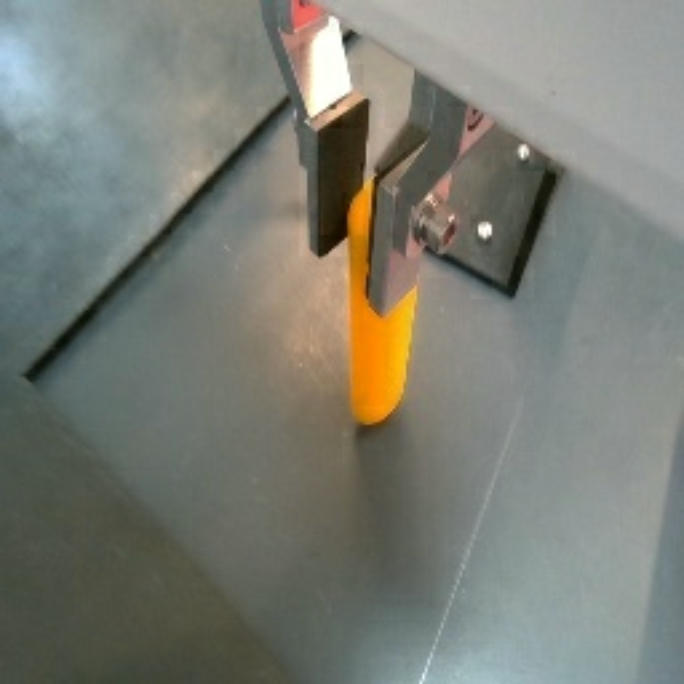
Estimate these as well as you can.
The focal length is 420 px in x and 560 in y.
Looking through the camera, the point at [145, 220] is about 290 mm away.
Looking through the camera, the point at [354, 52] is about 409 mm away.
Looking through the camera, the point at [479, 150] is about 325 mm away.
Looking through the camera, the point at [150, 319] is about 274 mm away.
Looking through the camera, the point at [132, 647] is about 155 mm away.
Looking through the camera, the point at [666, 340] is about 252 mm away.
